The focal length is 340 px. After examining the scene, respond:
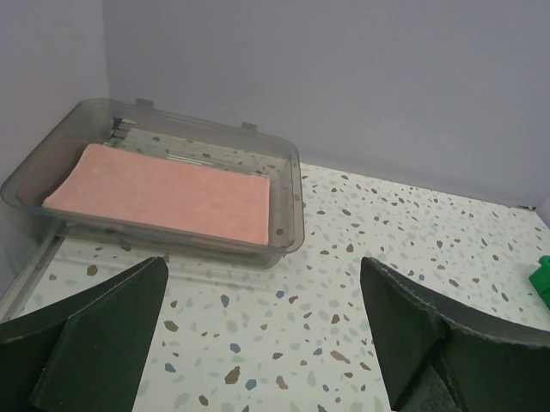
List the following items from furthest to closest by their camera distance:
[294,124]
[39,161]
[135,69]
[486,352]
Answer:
[294,124], [135,69], [39,161], [486,352]

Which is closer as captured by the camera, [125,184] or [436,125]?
[125,184]

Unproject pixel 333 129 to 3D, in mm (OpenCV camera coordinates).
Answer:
(127, -189, 797)

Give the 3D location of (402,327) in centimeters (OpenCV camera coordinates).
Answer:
(3.7, 3.6, 10.0)

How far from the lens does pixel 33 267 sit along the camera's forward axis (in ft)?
1.554

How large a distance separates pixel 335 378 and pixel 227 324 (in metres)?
0.168

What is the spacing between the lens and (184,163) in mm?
658

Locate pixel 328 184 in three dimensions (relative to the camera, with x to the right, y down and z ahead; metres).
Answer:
(0.112, -0.055, 0.782)

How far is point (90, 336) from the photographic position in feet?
0.287

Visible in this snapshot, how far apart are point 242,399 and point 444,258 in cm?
50.5

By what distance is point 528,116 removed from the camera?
0.775 metres

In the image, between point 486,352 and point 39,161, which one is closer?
point 486,352

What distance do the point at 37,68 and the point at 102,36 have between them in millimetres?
221

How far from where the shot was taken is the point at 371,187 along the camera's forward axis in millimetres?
820

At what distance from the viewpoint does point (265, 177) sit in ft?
2.435

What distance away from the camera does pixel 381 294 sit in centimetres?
11.9

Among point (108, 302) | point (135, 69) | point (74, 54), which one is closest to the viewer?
point (108, 302)

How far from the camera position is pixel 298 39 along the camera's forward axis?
656 millimetres

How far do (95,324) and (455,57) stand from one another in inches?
31.33

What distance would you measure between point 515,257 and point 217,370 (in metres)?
0.715

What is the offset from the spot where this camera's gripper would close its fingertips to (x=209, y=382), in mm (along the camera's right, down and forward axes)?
(-81, 193, 269)

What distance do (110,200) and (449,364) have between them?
0.571 metres

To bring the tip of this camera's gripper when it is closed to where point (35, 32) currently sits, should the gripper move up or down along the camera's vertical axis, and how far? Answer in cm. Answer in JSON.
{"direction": "up", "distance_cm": 26.6}

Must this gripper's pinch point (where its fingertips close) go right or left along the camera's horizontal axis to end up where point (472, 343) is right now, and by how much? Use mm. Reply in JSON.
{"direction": "right", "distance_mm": 46}

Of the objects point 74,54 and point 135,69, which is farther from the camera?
point 135,69

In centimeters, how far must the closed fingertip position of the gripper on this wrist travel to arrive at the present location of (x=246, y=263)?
42.0

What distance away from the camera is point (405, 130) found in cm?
79.8
